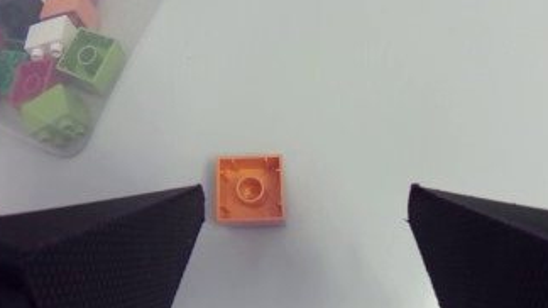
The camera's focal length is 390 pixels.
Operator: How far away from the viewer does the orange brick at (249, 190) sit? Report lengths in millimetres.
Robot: about 191 mm
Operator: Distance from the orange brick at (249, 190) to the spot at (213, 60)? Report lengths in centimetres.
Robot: about 8.8 cm
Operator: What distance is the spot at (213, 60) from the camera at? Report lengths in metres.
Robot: about 0.230 m
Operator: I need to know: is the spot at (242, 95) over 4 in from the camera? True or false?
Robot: true
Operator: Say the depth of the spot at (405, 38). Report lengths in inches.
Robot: about 8.8 in
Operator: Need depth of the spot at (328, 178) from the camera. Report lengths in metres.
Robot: about 0.201 m
